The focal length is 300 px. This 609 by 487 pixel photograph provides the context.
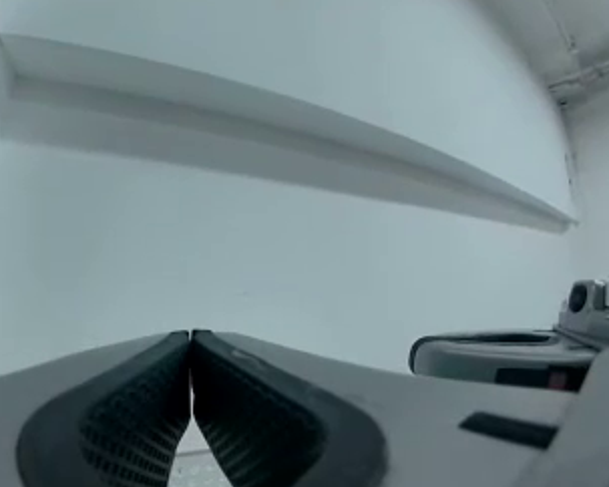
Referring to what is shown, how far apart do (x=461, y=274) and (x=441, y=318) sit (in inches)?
9.70

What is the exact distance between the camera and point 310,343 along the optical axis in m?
0.84

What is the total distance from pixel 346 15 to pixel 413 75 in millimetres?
307

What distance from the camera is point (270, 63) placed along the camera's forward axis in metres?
0.58

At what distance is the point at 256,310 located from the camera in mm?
734

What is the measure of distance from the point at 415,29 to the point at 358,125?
2.031 ft

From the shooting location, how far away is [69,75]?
1.327 ft

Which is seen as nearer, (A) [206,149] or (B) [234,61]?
(B) [234,61]

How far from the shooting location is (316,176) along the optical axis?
0.86 meters

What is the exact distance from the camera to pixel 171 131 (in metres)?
0.59

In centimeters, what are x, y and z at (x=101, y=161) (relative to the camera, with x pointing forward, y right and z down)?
(49.3, -39.5, -15.8)

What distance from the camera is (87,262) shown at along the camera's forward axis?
483mm

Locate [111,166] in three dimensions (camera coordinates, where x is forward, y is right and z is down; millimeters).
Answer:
(507, -378, -151)

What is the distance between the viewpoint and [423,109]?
962mm

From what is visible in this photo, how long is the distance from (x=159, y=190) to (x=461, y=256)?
1333mm

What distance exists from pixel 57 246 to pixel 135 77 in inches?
14.72

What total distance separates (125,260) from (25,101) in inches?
15.69

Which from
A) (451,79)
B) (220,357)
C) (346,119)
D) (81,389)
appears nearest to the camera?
(81,389)

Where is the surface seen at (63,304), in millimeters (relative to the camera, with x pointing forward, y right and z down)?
(453, -437, 138)

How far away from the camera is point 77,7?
0.32 meters

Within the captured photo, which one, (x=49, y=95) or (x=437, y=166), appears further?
(x=437, y=166)

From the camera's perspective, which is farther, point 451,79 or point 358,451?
point 451,79

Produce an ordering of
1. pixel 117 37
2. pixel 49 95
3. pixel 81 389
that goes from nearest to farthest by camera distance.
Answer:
pixel 81 389 → pixel 117 37 → pixel 49 95
